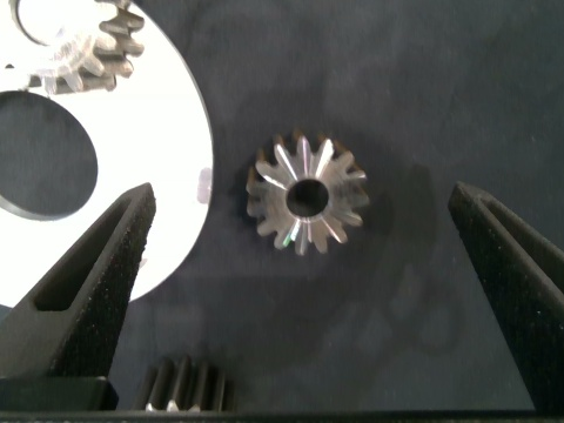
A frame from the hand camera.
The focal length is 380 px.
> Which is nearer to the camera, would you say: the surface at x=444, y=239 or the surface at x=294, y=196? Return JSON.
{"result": "surface at x=294, y=196"}
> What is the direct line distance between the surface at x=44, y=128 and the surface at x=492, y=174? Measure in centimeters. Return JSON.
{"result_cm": 17.8}
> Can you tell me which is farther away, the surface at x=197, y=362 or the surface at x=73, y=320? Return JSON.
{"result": "surface at x=197, y=362"}
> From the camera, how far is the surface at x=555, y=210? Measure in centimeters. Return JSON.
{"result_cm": 16.5}
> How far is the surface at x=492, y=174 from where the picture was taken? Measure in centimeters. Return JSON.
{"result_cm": 15.7}
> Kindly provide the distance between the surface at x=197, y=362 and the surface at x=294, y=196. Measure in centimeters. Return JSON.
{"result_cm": 10.2}
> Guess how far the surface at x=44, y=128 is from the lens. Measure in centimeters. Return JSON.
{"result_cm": 14.1}
